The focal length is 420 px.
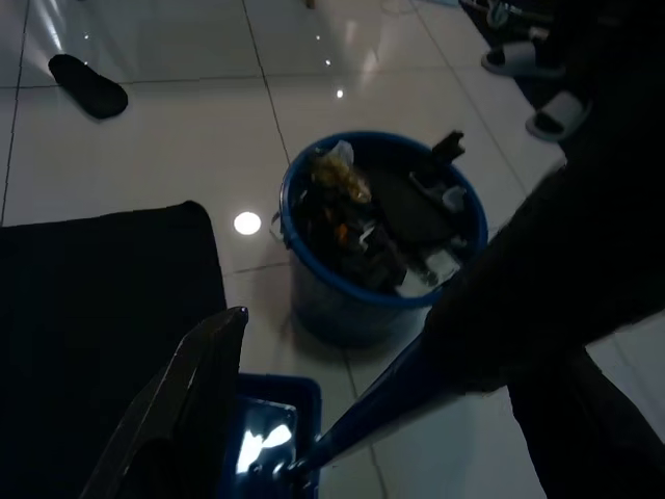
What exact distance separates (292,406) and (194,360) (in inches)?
24.53

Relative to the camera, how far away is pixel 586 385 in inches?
2.90

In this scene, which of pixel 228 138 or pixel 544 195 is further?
pixel 228 138

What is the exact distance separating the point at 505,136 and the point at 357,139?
0.622 meters

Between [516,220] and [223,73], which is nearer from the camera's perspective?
[516,220]

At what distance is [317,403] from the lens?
57.2cm

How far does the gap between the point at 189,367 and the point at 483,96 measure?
3.968 feet

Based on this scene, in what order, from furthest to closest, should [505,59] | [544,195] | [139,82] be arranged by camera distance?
1. [505,59]
2. [139,82]
3. [544,195]

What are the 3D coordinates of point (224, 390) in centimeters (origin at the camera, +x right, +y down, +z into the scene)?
(-2.3, 3.0, 8.8)

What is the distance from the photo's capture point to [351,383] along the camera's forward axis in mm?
692

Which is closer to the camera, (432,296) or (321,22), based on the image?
(432,296)

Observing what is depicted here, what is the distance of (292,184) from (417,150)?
19.4 cm

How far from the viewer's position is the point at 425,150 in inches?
23.96

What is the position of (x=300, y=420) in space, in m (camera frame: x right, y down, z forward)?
(-0.052, 0.264, 0.638)

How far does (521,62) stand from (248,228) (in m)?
0.912

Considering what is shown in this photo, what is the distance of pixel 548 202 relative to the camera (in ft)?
0.203

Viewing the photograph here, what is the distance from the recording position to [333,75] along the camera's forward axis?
105.5 centimetres

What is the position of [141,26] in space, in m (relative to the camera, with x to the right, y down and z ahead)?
(-0.472, -0.540, 1.011)

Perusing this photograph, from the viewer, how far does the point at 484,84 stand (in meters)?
1.146

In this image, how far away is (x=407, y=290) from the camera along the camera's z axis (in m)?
0.546

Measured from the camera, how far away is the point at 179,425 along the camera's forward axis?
0.067 m

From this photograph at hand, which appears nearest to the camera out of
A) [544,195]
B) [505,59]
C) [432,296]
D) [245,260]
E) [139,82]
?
[544,195]

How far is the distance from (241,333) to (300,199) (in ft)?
1.555
